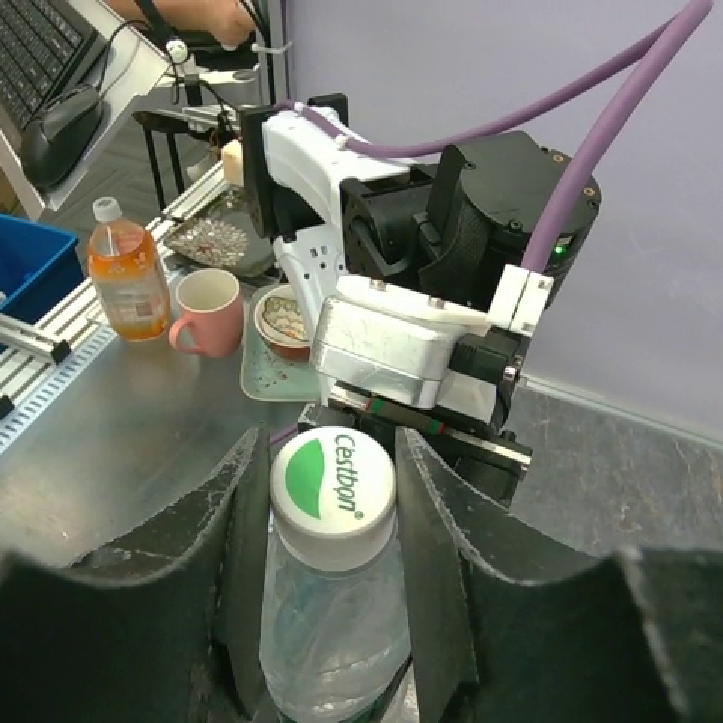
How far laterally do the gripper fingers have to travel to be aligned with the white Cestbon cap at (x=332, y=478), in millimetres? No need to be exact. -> left by 1
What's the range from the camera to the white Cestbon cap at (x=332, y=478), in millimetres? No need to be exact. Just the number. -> 148
